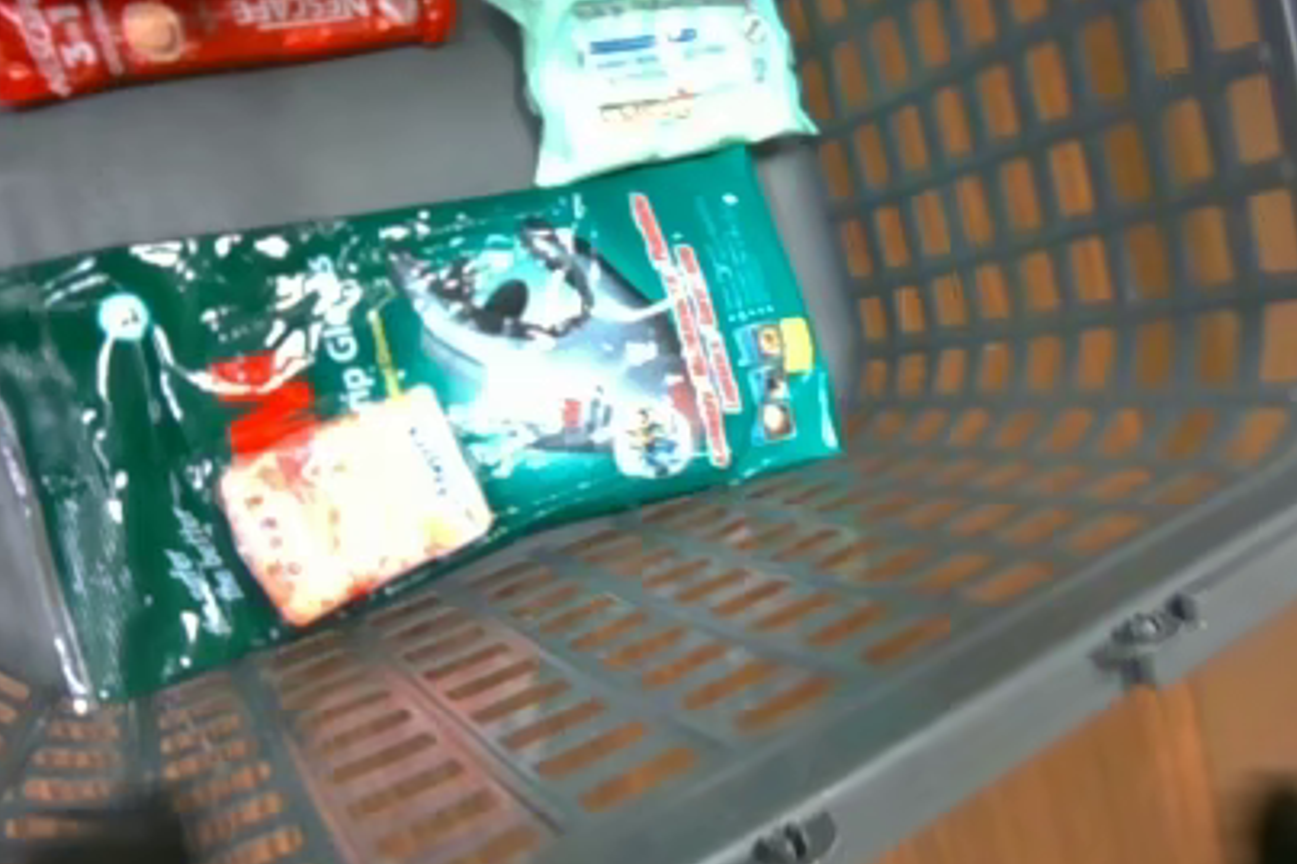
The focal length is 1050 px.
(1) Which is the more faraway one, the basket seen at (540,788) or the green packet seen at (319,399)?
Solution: It would be the green packet.
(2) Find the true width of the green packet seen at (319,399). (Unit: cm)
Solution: Something like 12.6 cm.
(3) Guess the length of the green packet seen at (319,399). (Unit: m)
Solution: 0.282 m.
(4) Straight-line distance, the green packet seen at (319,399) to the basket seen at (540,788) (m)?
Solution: About 0.198 m.
